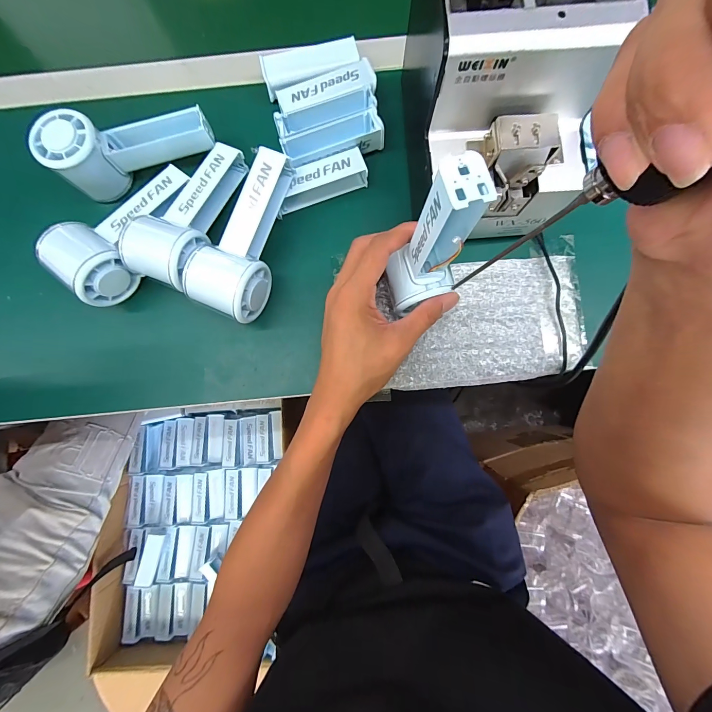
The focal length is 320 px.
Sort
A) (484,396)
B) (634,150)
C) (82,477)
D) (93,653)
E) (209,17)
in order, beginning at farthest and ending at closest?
1. (209,17)
2. (484,396)
3. (93,653)
4. (82,477)
5. (634,150)

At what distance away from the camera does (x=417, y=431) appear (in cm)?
44.7

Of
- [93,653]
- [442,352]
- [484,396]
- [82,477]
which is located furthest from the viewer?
[484,396]

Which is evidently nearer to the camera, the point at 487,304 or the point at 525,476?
the point at 487,304

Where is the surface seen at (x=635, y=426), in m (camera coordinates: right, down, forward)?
(0.163, 0.041, 0.188)

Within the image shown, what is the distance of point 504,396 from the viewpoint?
1.005m

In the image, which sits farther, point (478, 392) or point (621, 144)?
point (478, 392)

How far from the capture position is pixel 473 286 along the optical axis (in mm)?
322

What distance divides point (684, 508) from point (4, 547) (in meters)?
0.752

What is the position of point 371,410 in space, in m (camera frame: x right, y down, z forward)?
(0.022, 0.078, 0.459)

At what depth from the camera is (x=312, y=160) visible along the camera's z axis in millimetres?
321

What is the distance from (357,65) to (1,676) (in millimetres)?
882

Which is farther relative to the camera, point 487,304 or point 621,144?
point 487,304

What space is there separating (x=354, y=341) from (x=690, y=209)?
0.186 meters

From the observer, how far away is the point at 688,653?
181 mm

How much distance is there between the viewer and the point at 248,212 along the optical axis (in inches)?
11.32

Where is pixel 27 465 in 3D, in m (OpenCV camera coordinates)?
(-0.529, 0.177, 0.518)

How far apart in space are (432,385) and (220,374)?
20.8cm

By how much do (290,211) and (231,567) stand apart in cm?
35.4

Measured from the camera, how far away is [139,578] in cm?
63.8

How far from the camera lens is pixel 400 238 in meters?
0.252

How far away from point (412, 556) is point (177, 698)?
247mm

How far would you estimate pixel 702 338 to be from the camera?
0.421 feet
